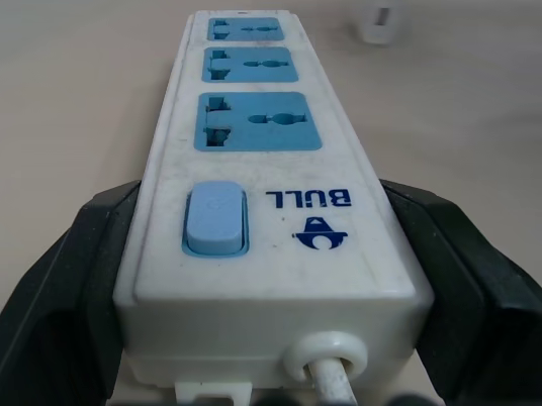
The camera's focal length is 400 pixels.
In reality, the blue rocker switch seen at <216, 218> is 0.012 metres wide.
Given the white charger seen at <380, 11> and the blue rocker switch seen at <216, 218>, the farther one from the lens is the white charger.
